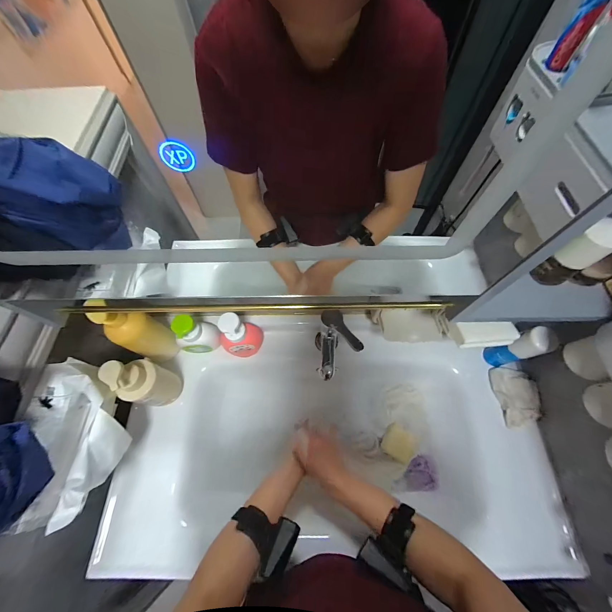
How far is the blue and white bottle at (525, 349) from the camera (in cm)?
56.7
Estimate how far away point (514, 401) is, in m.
0.58
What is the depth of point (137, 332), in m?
0.48
